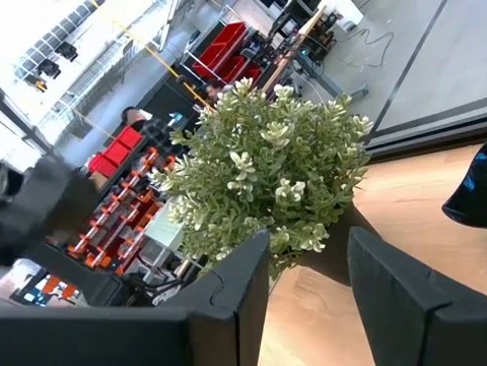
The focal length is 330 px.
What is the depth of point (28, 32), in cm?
290.7
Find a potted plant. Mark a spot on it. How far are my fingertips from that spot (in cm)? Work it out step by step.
Where the fingertips would meet: pixel (305, 240), depth ≈ 10.9 cm
Potted plant: pixel (269, 173), depth ≈ 24.7 cm
Ahead = object depth - fingertip depth = 24.7 - 10.9 = 13.8 cm
Right of the fingertips ≈ -1.4 cm
Down from the fingertips ≈ -2.7 cm
Distance = √(ahead² + right² + down²) = √(13.8² + (-1.4)² + (-2.7)²) = 14.1 cm
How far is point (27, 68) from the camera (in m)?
3.032
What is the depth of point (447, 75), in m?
2.071
